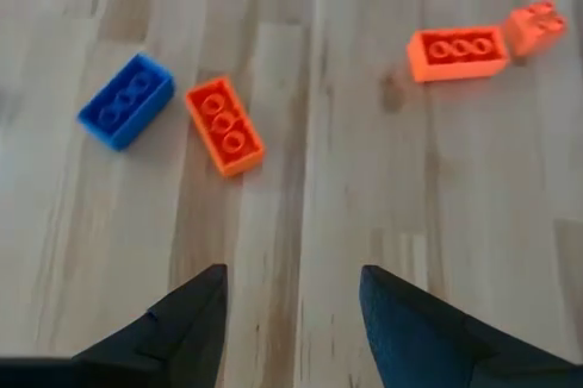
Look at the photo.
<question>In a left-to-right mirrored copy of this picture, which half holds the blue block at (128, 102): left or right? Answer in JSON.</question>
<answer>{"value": "right"}</answer>
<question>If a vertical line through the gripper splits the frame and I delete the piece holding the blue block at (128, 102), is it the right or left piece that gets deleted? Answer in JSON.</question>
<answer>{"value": "left"}</answer>
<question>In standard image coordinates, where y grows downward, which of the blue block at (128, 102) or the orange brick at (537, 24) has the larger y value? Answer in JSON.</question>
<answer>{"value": "the blue block"}</answer>
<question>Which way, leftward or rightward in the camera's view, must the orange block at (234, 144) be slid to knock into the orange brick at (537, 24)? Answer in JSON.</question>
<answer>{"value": "rightward"}</answer>
